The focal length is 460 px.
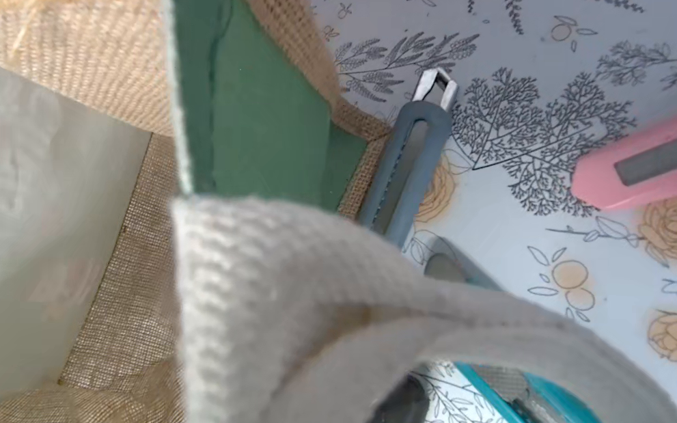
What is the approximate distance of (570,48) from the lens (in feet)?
0.776

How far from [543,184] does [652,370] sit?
3.06 inches

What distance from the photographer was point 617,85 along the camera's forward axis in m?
0.228

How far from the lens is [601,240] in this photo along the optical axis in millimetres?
229

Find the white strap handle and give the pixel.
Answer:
[271,344]

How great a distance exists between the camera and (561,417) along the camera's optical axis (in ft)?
0.745

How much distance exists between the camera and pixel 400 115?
246mm

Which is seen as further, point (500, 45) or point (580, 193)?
point (500, 45)

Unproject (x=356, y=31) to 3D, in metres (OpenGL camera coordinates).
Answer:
(0.009, 0.103, -0.289)

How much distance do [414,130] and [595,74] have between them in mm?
75

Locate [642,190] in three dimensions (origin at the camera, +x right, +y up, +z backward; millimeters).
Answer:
(114, 9, -216)

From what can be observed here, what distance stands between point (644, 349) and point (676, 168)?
0.221 ft

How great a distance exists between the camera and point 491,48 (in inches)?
9.92

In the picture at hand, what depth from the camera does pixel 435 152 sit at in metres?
0.245

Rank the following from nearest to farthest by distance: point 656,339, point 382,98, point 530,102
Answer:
point 656,339
point 530,102
point 382,98

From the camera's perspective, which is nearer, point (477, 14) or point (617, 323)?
point (617, 323)

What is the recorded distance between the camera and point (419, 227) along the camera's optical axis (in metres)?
0.264

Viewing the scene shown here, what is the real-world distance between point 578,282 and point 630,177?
45mm
